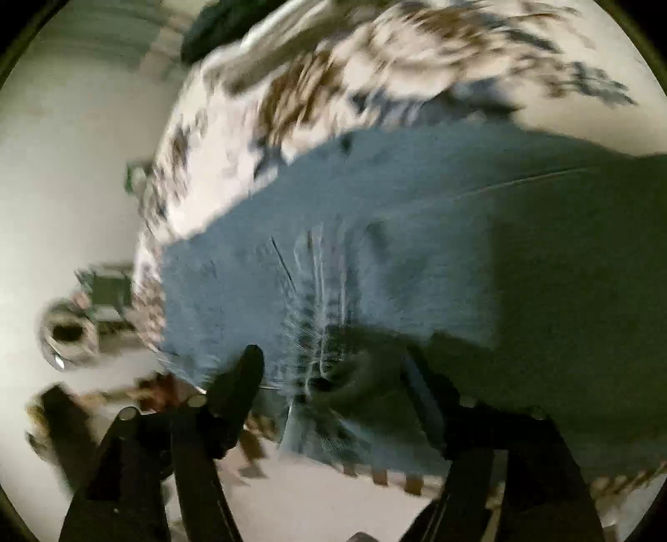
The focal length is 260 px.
depth of the spot at pixel <217, 388>
Use m.
Answer: 0.082
depth of the spot at pixel <417, 380>
Use m.
Answer: 0.087
depth of the spot at pixel <434, 427>
Use m.
Answer: 0.066
depth of the spot at pixel <221, 427>
Use m.
Answer: 0.067
depth of the spot at pixel <443, 390>
Use m.
Answer: 0.075
depth of the spot at pixel <238, 393>
Use m.
Answer: 0.082
What's the camera's distance to the spot at pixel <465, 483>? Use m.
Answer: 0.039
What distance separates the spot at pixel <465, 483> from the spot at pixel <221, 427>? Use m.
Answer: 0.072
